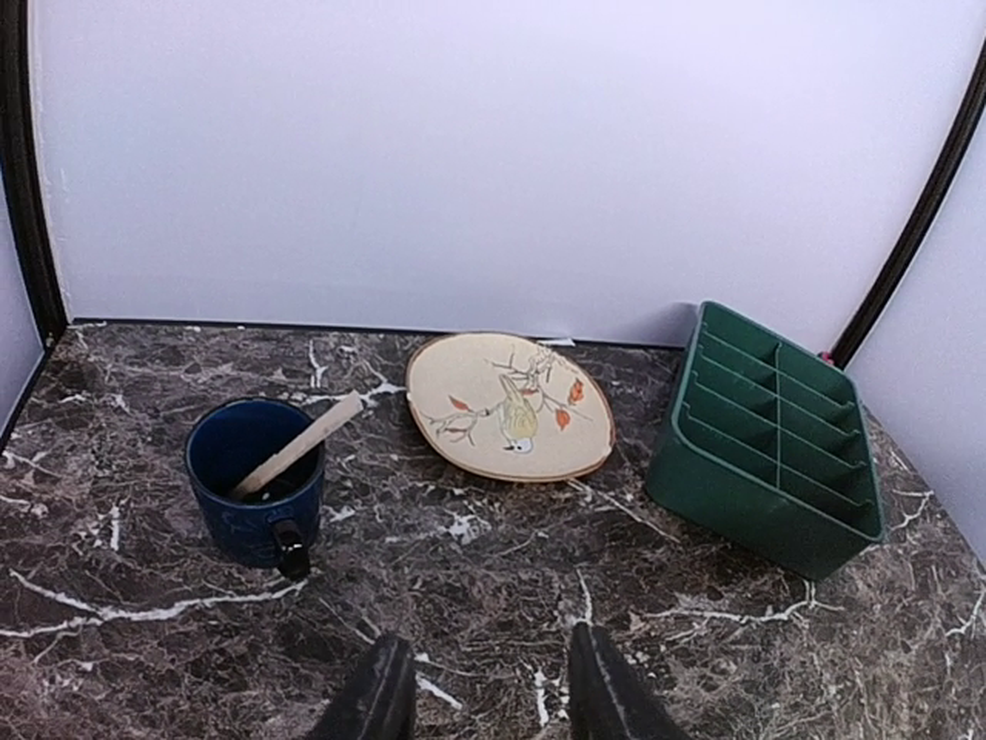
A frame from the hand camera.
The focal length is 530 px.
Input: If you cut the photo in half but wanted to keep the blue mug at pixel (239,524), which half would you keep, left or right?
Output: left
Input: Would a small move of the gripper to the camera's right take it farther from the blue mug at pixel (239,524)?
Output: yes
